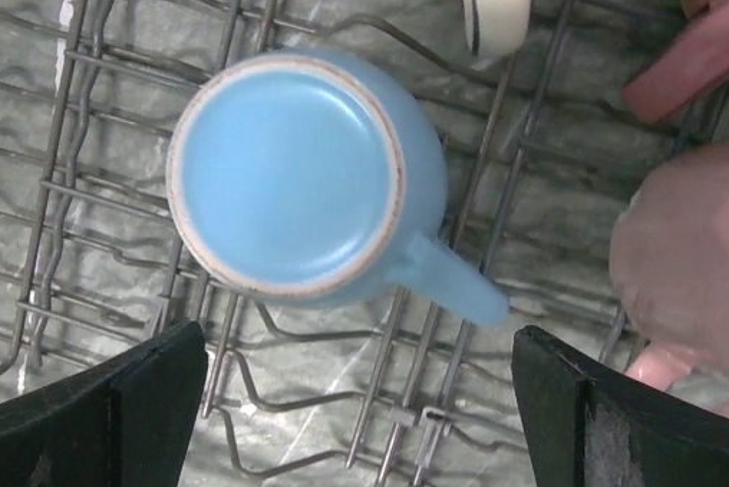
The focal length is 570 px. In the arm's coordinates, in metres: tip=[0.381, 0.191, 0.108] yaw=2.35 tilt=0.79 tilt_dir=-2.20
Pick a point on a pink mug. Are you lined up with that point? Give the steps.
Pink mug: pixel (728, 257)
Spot straight below the gripper: (408, 283)
Gap right in the image ≈ 0.089 m
Gap up in the image ≈ 0.022 m
Image right, in the arm's axes = (cos(yaw), sin(yaw)) = (cos(2.35), sin(2.35)) = (-0.703, 0.711)
Image up, in the arm's axes = (-sin(yaw), cos(yaw)) = (-0.711, -0.703)
Move = gap right × image right + gap up × image up = 0.089 × (-0.703, 0.711) + 0.022 × (-0.711, -0.703) = (-0.078, 0.048) m
New position = tip + move = (0.381, 0.191) + (-0.078, 0.048) = (0.303, 0.239) m
Length of the move = √((-0.078)² + 0.048²) = 0.092 m
Lined up (within 0.02 m)? 0.092 ≥ 0.02, so no
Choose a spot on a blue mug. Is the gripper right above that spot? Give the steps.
Blue mug: pixel (290, 171)
Spot straight below the gripper: (408, 283)
Gap right in the image ≈ -0.016 m
Gap up in the image ≈ 0.041 m
Image right, in the arm's axes = (cos(yaw), sin(yaw)) = (cos(2.35), sin(2.35)) = (-0.703, 0.711)
Image up, in the arm's axes = (-sin(yaw), cos(yaw)) = (-0.711, -0.703)
Move = gap right × image right + gap up × image up = -0.016 × (-0.703, 0.711) + 0.041 × (-0.711, -0.703) = (-0.018, -0.040) m
New position = tip + move = (0.381, 0.191) + (-0.018, -0.040) = (0.363, 0.151) m
Length of the move = √((-0.018)² + (-0.040)²) = 0.044 m
Lined up (within 0.02 m)? 0.044 ≥ 0.02, so no
